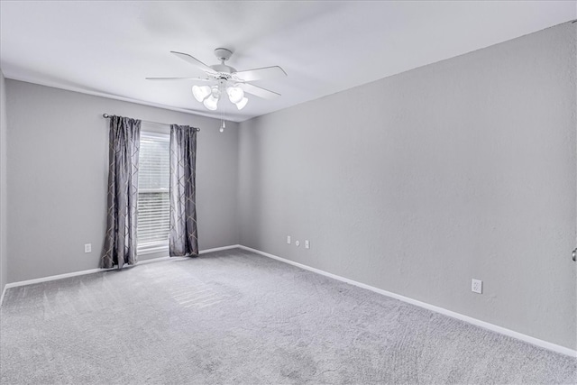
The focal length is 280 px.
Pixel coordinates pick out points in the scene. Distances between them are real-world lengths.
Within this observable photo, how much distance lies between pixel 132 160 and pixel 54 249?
1513 mm

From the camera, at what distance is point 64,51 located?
264 cm

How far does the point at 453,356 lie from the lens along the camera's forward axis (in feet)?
6.90

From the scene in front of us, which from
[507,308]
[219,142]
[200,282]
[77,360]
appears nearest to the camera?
[77,360]

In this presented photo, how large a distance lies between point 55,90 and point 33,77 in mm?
316

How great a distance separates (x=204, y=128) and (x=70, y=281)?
9.79 ft

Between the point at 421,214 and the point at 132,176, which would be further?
the point at 132,176

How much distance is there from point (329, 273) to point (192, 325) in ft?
6.40

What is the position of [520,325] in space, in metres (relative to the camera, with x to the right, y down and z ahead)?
(1.91, 1.09, 2.34)

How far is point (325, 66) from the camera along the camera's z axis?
2.92m

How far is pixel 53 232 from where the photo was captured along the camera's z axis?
12.0ft

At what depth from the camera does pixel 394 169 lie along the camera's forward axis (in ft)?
10.5

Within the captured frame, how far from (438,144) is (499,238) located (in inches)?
39.5

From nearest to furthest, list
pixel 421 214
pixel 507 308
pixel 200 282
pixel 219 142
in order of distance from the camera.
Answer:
pixel 507 308 → pixel 421 214 → pixel 200 282 → pixel 219 142

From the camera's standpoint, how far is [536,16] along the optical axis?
204 cm

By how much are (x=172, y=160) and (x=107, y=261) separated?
176 cm

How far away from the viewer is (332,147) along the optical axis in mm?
3850

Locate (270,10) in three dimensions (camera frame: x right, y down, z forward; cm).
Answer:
(-12, -127, 198)

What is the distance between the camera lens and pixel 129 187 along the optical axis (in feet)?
13.6

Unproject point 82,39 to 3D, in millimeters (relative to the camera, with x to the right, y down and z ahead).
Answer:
(-1737, -1292, 2393)

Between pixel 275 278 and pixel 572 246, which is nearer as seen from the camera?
pixel 572 246

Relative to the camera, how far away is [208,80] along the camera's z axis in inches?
113
